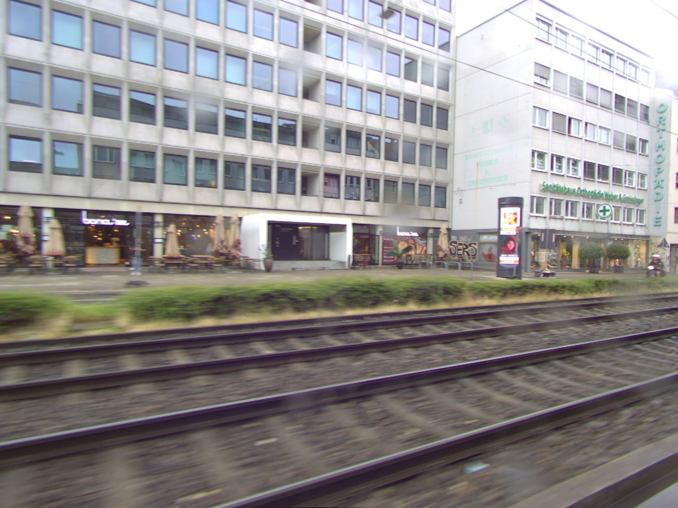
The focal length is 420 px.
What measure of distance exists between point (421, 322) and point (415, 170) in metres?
28.0

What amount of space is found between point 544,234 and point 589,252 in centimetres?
1034

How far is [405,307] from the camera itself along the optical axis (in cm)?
1037

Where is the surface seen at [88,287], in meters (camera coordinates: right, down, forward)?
(-8.35, 1.07, 13.55)

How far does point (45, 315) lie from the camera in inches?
269

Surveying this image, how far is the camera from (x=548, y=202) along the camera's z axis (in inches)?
1343

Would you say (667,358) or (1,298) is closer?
(1,298)

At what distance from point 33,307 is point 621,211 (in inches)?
1828

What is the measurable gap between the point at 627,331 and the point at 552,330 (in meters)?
1.72

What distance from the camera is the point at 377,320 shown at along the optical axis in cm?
1013

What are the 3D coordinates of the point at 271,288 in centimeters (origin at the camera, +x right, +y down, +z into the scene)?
(-144, 71, 878)

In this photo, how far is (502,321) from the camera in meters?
10.0

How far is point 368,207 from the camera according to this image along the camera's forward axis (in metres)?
33.1

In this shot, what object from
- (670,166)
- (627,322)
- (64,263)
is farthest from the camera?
(670,166)

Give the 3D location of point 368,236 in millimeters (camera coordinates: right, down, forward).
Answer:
(2318, -1382, 33569)

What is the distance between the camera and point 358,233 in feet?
117

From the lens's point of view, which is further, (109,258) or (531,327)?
(109,258)

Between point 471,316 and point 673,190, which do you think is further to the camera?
point 673,190

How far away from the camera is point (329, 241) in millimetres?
30347

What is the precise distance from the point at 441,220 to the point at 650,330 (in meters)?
29.6

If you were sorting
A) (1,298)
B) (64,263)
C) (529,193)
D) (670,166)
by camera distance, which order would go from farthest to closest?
(670,166)
(529,193)
(64,263)
(1,298)

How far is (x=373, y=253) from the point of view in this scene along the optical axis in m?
32.9

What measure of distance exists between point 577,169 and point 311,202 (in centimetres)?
2298
